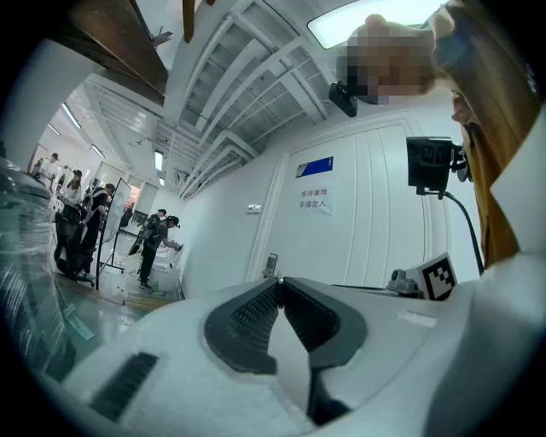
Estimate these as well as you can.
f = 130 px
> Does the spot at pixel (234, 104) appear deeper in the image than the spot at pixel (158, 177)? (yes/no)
no
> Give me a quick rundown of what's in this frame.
A fisheye view over a pale surface shows dark ribbed gripper fingers in front, a white door with a blue sign and red lettering, a person with a pixelated face leaning in at upper right, and several people standing in the room at left.
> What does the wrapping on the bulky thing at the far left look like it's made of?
It looks like clear plastic film.
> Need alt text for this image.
Wide-angle gripper view of a white door with people working in the room beyond.
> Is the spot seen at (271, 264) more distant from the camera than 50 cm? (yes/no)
yes
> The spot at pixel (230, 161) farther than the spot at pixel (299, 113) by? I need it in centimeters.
84.6 cm
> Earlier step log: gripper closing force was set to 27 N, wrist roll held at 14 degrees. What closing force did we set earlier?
The closing force was set to 27 N.
